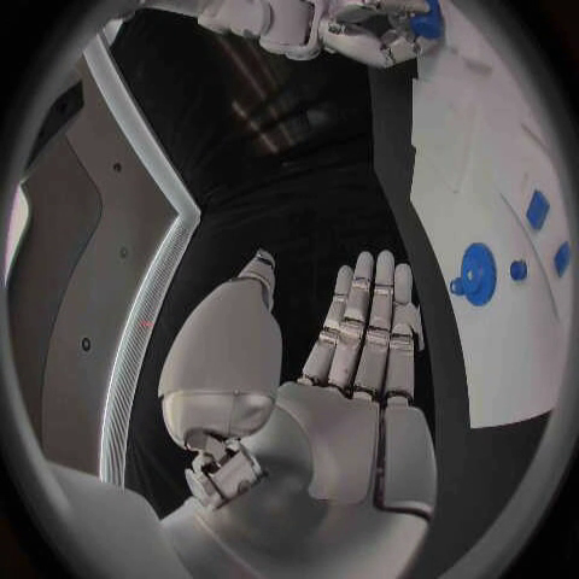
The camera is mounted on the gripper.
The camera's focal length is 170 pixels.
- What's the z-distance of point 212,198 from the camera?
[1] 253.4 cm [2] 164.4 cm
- [2]
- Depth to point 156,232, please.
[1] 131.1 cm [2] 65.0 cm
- [1]
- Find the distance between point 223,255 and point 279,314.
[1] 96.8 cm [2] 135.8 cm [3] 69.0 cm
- [3]
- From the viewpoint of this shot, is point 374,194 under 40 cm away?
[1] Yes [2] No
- [2]
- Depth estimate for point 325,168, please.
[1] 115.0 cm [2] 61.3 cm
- [1]
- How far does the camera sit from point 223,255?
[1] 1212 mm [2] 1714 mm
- [1]
